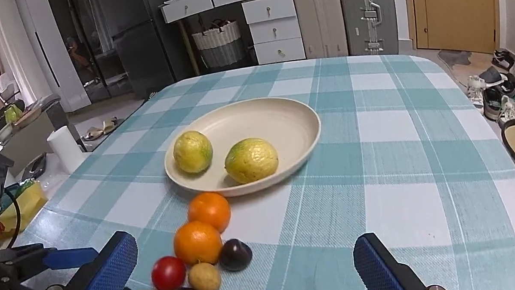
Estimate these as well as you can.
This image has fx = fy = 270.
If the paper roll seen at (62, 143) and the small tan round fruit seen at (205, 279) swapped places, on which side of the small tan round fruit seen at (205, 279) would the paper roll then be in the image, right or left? Right.
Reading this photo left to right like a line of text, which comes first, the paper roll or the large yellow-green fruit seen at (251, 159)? The paper roll.
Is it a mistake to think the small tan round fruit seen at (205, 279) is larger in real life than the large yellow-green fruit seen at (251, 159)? Yes.
